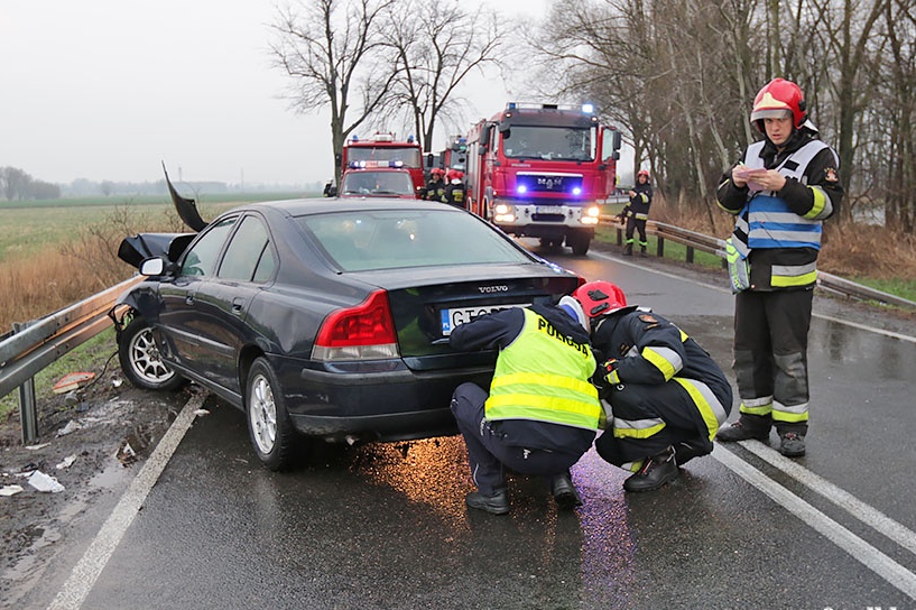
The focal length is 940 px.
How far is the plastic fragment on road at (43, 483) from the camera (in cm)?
527.0
